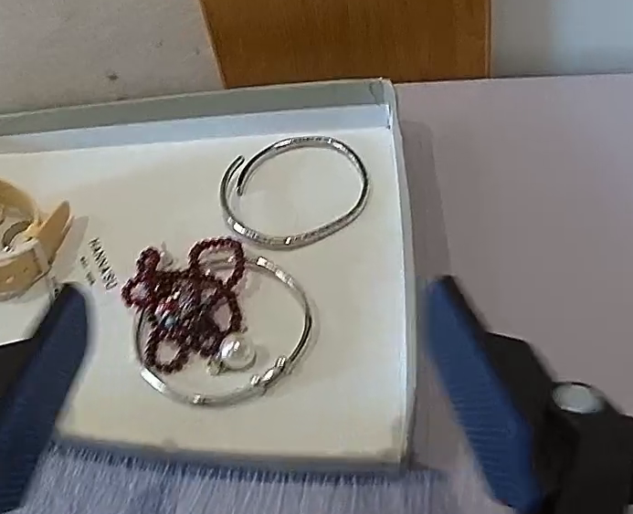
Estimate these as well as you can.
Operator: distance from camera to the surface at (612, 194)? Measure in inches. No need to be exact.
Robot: approx. 10 in
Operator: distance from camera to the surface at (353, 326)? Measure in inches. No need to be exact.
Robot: approx. 9 in
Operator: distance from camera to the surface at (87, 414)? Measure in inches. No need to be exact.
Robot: approx. 8 in
